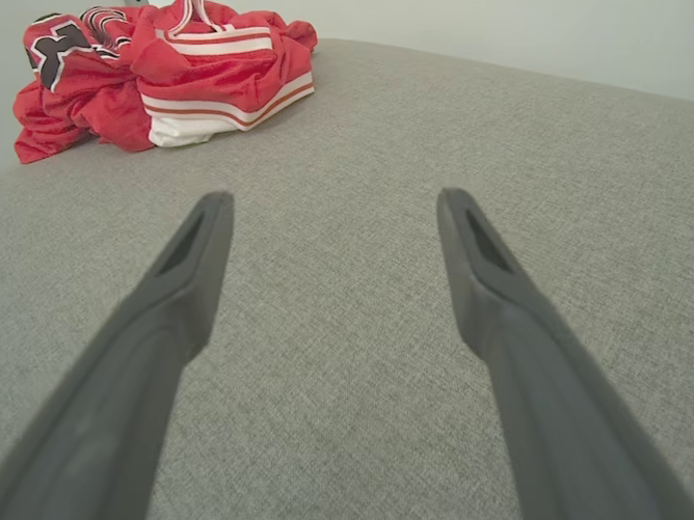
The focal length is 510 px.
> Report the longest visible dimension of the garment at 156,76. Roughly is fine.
about 261 millimetres
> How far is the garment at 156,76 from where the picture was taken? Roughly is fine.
about 344 millimetres
